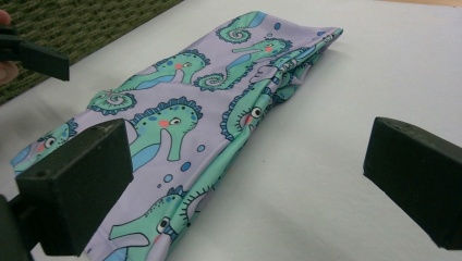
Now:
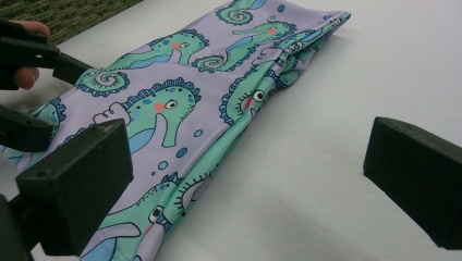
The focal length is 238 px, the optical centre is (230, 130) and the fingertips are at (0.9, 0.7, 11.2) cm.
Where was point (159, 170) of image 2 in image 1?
[165, 182]
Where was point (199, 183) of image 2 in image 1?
[203, 195]
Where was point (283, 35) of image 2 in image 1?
[279, 52]
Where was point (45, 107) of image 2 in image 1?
[59, 126]
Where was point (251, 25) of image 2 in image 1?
[249, 43]
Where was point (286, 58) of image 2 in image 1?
[281, 75]
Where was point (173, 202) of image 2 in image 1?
[179, 214]
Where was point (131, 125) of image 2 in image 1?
[138, 140]
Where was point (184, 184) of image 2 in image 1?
[189, 196]
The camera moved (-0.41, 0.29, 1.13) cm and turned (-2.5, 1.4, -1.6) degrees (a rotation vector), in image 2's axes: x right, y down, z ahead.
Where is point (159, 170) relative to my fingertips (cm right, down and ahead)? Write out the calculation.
Same point in image 1: (165, 182)
Lens distortion: small
With the camera's turn undone = (165, 182) rotated by (2.5, -1.4, 1.6) degrees = (158, 170)
Disparity in x = 158 - 159 = -1 px, too small to triangulate
Estimated depth ≈ 14.4 cm
Right of the camera = (x - centre x) * depth / focal length = (159 - 230) * 14.4 / 238 = -4.3 cm
Down from the camera = (y - centre y) * depth / focal length = (170 - 130) * 14.4 / 238 = 2.4 cm
Offset = (right, down, depth) - fingertips = (-4.3, 2.4, 14.4) - (0.9, 0.7, 11.2) = (-5.2, 1.7, 3.2) cm
Between the fingers? no
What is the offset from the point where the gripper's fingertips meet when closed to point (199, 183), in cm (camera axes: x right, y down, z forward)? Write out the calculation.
Same point in image 1: (203, 195)
Lens distortion: small
With the camera's turn undone = (203, 195) rotated by (2.5, -1.4, 1.6) degrees = (196, 183)
Disparity in x = 196 - 199 = -3 px, too small to triangulate
Estimated depth ≈ 13.8 cm
Right of the camera = (x - centre x) * depth / focal length = (199 - 230) * 13.8 / 238 = -1.8 cm
Down from the camera = (y - centre y) * depth / focal length = (183 - 130) * 13.8 / 238 = 3.1 cm
Offset = (right, down, depth) - fingertips = (-1.8, 3.1, 13.8) - (0.9, 0.7, 11.2) = (-2.7, 2.4, 2.6) cm
Between the fingers? no
